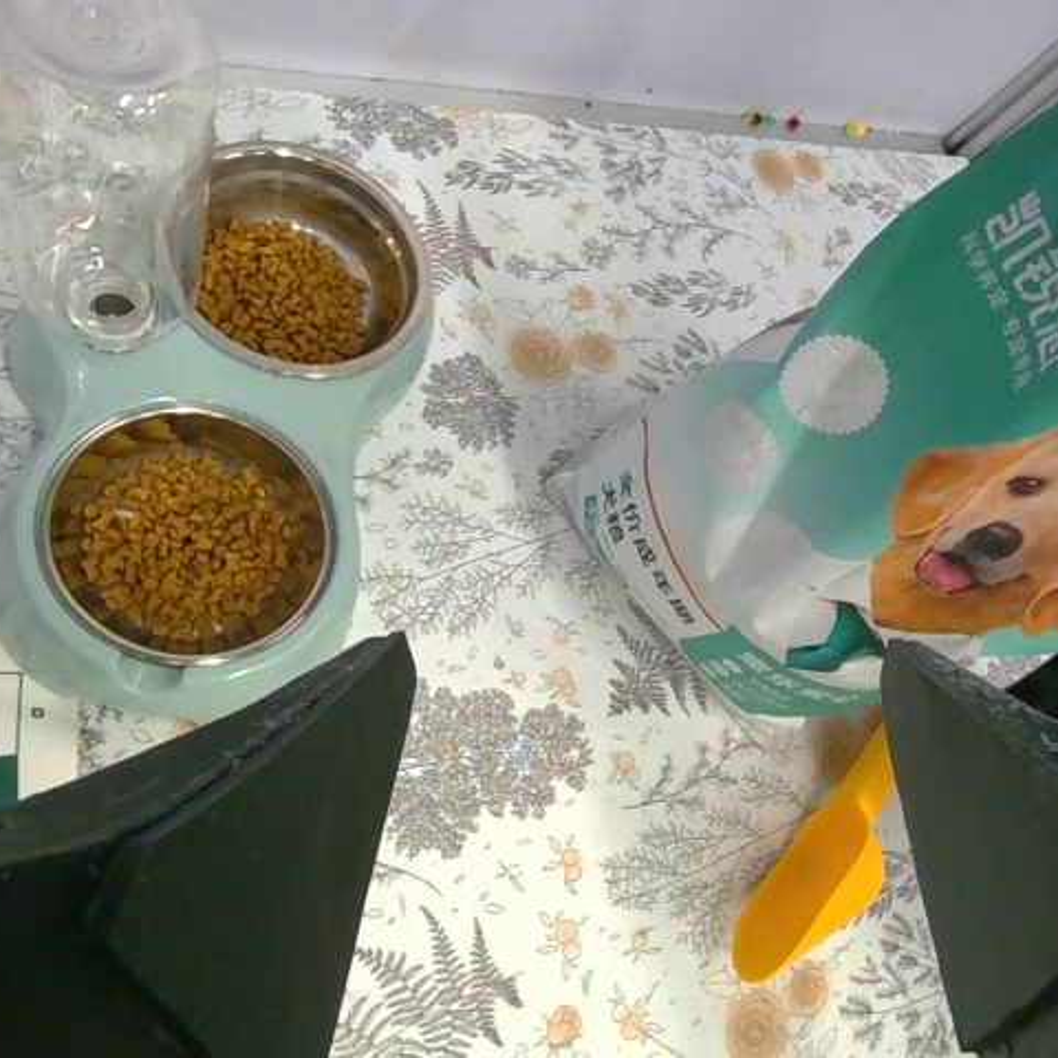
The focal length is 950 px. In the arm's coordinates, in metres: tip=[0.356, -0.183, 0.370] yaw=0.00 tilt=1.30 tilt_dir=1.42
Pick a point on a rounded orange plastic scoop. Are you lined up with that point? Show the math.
Rounded orange plastic scoop: at (818, 891)
Where the gripper would land if lowered vertically: (281, 834)
Error right in the picture ≈ 0.272 m
Error up in the picture ≈ -0.022 m
Picture right, in the arm's axes = (cos(yaw), sin(yaw)) = (cos(0.00), sin(0.00)) = (1.000, 0.000)
Picture up, in the arm's axes = (-sin(yaw), cos(yaw)) = (0.000, 1.000)
Move = error right · picture right + error up · picture up = 0.272 · (1.000, 0.000) + (-0.022) · (0.000, 1.000) = (0.272, -0.022) m
New position = tip + move = (0.356, -0.183) + (0.272, -0.022) = (0.628, -0.205) m
Distance to move = √(0.272² + (-0.022)²) = 0.273 m
Lined up (within 0.02 m)? 0.273 ≥ 0.02, so no
